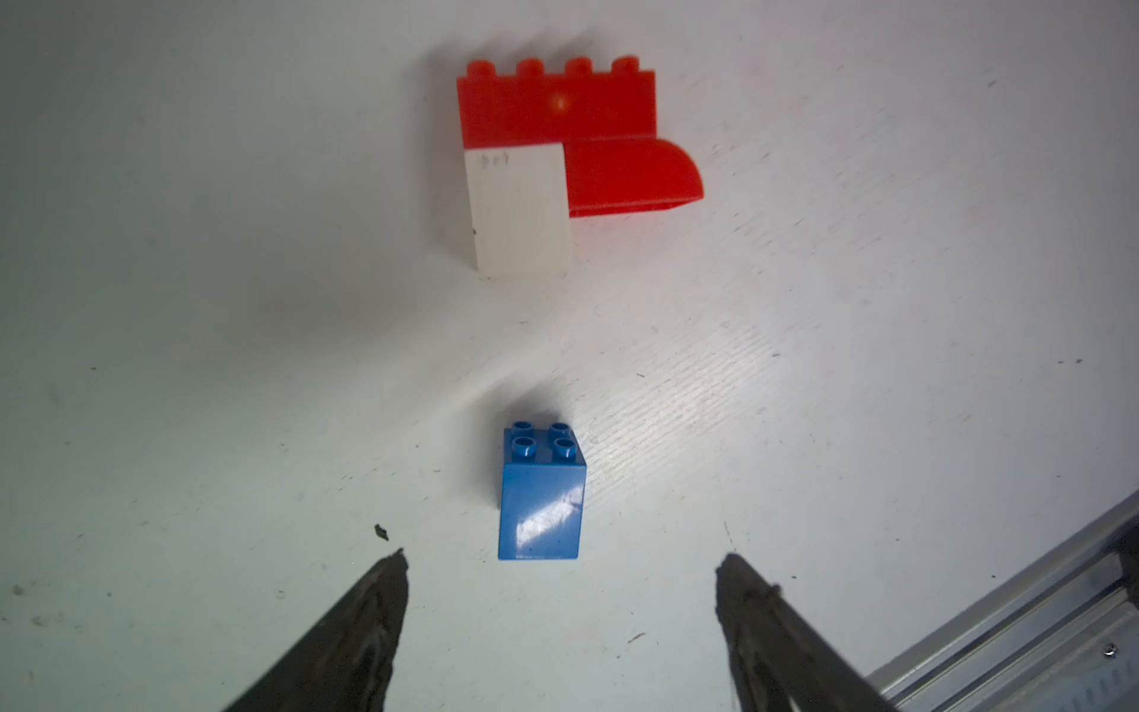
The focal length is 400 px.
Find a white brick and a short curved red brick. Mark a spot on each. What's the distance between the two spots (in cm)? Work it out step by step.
White brick: at (517, 212), depth ≈ 13.2 cm
Short curved red brick: at (630, 179), depth ≈ 13.5 cm
Gap across the image ≈ 3.9 cm
Depth gap = 13.5 − 13.2 = 0.3 cm
Total distance = √(gap across the image² + depth gap²) = √(3.9² + 0.3²) = 3.9 cm
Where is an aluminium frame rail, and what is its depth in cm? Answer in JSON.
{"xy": [1015, 636], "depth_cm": 25.3}
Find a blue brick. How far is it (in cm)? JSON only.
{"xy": [541, 493], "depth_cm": 14.9}
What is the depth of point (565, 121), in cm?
12.9
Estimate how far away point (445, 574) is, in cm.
18.9
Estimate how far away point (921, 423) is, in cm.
20.9
